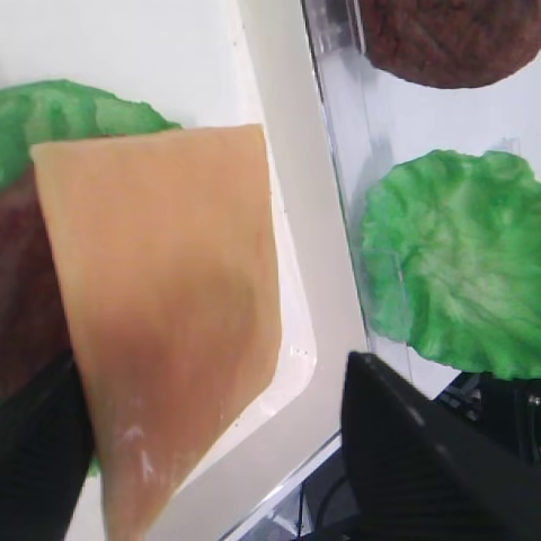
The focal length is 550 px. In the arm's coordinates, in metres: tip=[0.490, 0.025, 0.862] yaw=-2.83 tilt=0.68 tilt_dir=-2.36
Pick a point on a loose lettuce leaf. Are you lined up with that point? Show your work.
Loose lettuce leaf: pixel (467, 264)
Spot straight below the gripper: (74, 313)
Gap right in the picture ≈ 0.175 m
Gap up in the picture ≈ 0.007 m
Picture right, in the arm's axes = (cos(yaw), sin(yaw)) = (cos(-2.83), sin(-2.83)) = (-0.952, -0.307)
Picture up, in the arm's axes = (-sin(yaw), cos(yaw)) = (0.307, -0.952)
Move = gap right × picture right + gap up × picture up = 0.175 × (-0.952, -0.307) + 0.007 × (0.307, -0.952) = (-0.164, -0.060) m
New position = tip + move = (0.490, 0.025) + (-0.164, -0.060) = (0.326, -0.035) m
Distance to move = √((-0.164)² + (-0.060)²) = 0.175 m
Lined up (within 0.02 m)? 0.175 ≥ 0.02, so no
